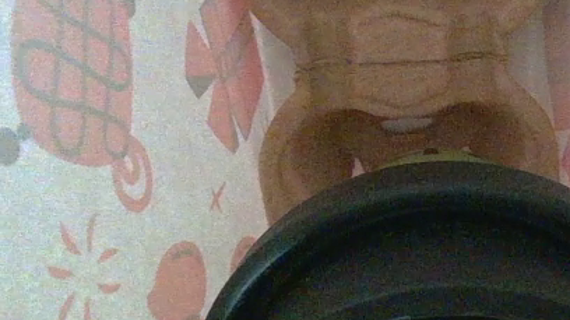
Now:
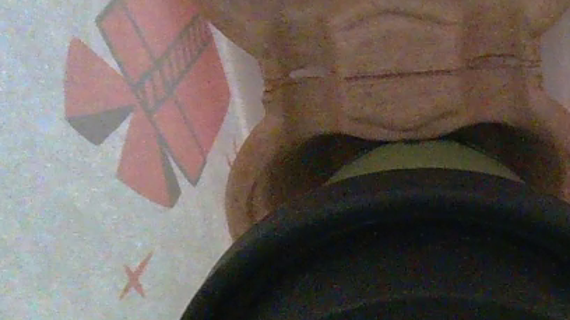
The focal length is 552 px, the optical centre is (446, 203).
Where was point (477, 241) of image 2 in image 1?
moved
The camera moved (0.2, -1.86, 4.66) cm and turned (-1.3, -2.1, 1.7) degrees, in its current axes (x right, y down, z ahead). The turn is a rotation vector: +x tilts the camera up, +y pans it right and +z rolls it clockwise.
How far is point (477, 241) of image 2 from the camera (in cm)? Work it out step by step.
In image 1: it moved, so can't triangulate
Depth by eye ≈ 8.5 cm
